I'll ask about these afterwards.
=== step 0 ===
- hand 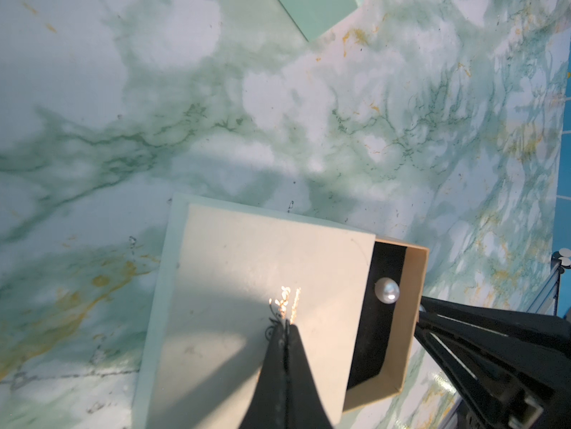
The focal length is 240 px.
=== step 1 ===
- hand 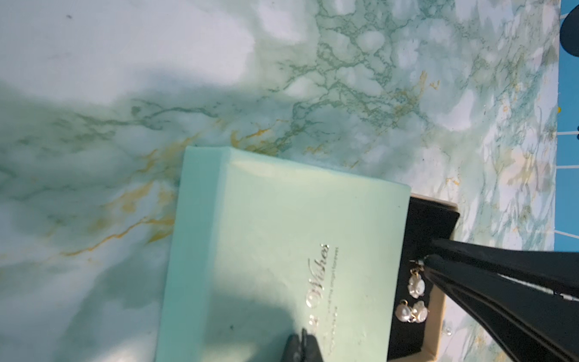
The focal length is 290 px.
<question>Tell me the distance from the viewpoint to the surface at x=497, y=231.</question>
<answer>Around 30.9 centimeters.</answer>
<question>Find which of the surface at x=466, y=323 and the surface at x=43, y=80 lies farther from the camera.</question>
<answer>The surface at x=466, y=323.</answer>
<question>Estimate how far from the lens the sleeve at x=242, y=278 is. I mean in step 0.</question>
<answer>Around 8.5 centimeters.</answer>
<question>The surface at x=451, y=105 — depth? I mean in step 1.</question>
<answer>Around 22.7 centimeters.</answer>
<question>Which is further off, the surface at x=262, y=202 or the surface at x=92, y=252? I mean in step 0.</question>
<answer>The surface at x=262, y=202.</answer>
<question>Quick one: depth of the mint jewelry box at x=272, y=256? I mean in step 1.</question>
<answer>Around 9.0 centimeters.</answer>
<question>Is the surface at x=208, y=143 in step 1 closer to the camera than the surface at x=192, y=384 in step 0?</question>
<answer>No.</answer>
